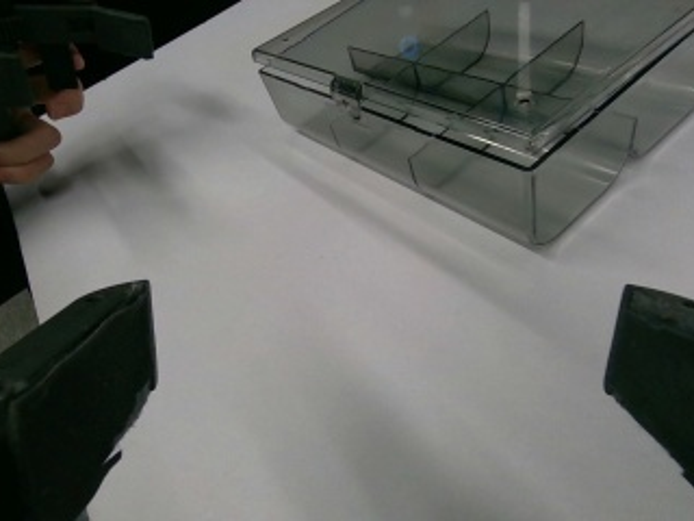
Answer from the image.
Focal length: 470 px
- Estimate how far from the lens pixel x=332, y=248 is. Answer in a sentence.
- From the lens, pixel x=332, y=248 is about 21.8 cm away.
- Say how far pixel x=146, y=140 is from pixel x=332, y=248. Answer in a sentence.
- Taking depth into account, pixel x=146, y=140 and pixel x=332, y=248 are 23.2 cm apart.
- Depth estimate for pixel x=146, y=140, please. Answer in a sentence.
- The camera is separated from pixel x=146, y=140 by 36.8 cm.
